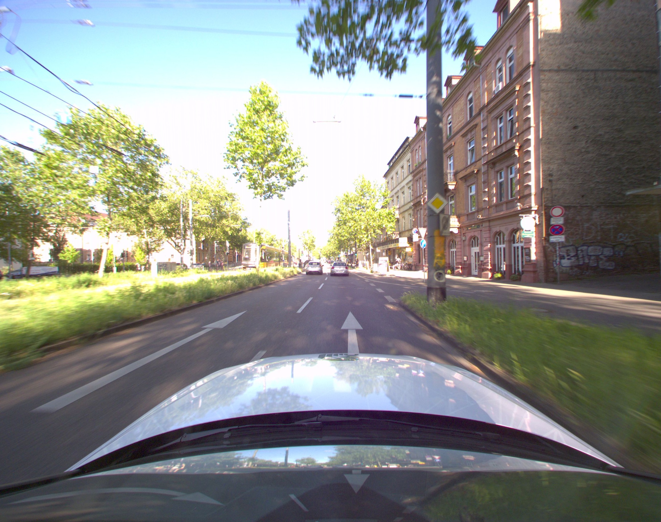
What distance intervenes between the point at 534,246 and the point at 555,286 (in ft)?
8.99

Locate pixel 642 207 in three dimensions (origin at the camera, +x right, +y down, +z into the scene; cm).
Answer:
(1731, -287, 1392)

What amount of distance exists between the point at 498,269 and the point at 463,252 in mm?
3944

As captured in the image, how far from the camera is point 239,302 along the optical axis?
8685mm

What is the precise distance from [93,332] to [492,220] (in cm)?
2068

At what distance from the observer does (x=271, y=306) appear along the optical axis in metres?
8.29

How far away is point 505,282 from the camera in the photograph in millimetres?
15242

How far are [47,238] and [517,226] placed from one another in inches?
1540

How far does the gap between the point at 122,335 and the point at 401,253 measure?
34640 mm

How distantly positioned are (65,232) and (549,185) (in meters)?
36.0

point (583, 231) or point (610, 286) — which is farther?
point (583, 231)

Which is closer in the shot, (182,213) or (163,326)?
(163,326)

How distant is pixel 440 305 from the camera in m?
6.05

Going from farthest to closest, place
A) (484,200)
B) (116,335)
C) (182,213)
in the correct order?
(182,213)
(484,200)
(116,335)

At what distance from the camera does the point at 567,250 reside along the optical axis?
13.7m

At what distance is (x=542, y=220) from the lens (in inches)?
542

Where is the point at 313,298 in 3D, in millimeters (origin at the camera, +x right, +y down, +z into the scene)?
(-886, 1535, 9902)

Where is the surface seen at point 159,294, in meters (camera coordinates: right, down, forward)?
(-5.23, 1.04, 7.35)

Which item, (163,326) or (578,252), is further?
(578,252)

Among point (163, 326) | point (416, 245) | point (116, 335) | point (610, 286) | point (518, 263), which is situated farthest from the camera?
point (416, 245)

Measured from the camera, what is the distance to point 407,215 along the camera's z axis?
34.1 meters

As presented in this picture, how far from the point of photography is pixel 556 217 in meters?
13.2

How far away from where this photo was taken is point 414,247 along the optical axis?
3122cm
